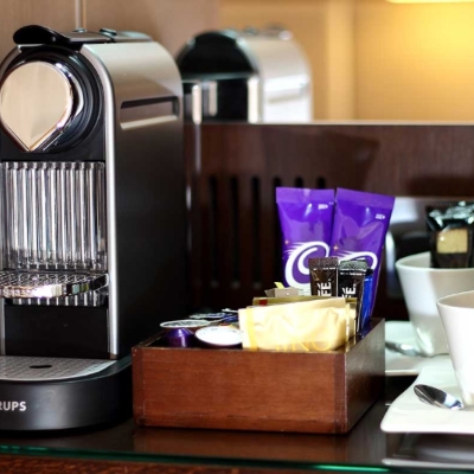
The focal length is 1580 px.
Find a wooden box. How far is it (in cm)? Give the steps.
Pixel: (258, 386)
Edges: (135, 389), (382, 382)
Apparent size = sqrt((382 - 135)**2 + (389 - 382)**2) = 247 px
Physical size ~ 17.9 cm
Distance from the camera = focal length * physical size / apparent size = 1580 * 17.9 / 247 = 114.5 cm
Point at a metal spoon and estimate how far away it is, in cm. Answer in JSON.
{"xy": [459, 405], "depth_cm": 114.6}
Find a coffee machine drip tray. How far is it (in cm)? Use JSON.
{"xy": [39, 367], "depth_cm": 122.4}
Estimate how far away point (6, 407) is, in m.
1.170
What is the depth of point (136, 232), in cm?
127.9
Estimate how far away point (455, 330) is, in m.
1.124
